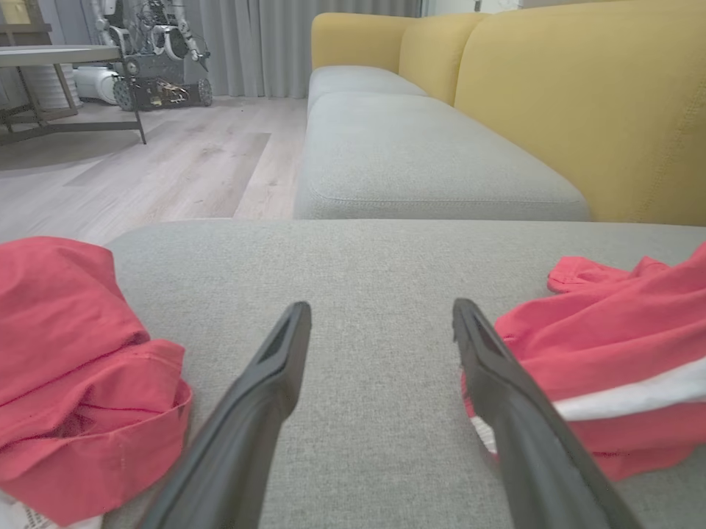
- camera-to-surface at (365, 163) distance (centimeters): 68.9
- estimated depth of the table @ (19, 59) (centimeters): 148.0
- closer one (the surface at (207, 156), the surface at (559, 97)): surface at (559, 97)
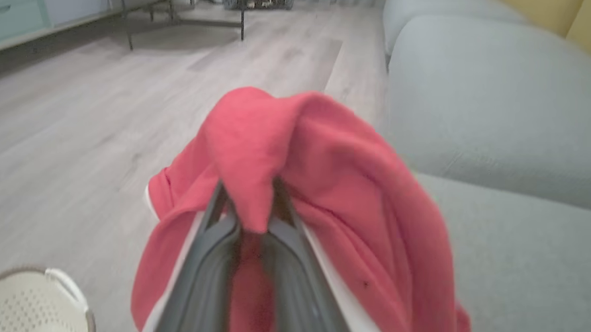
- camera-to-surface at (568, 200) distance (centimeters): 53.4
- estimated depth of the surface at (90, 278) (centimeters): 63.9
- closer one (the surface at (40, 310), the surface at (126, 165)): surface at (40, 310)
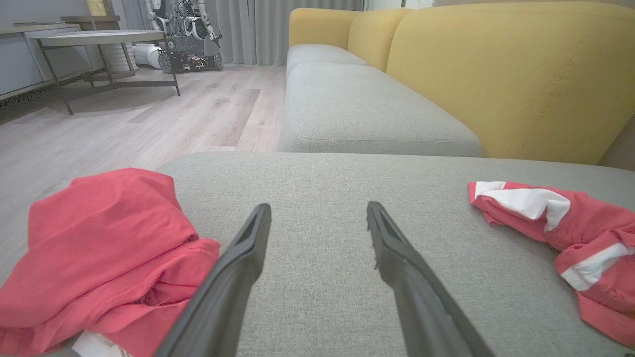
- camera-to-pale wood floor @ (148, 114) distance (centimeters): 158.9
- estimated depth of the round table @ (94, 37) (centimeters): 137.0
- closer one (the surface at (152, 50), the surface at (81, 47)): surface at (81, 47)
